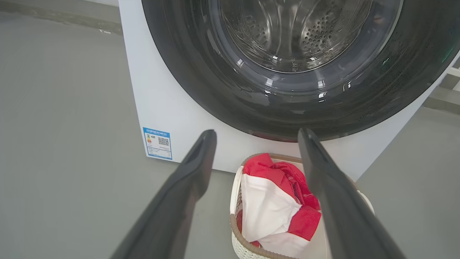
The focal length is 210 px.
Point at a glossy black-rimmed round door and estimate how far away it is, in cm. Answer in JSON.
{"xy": [282, 99], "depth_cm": 42.3}
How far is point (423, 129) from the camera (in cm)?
111.1
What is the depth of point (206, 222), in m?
0.474
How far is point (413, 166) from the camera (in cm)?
85.2
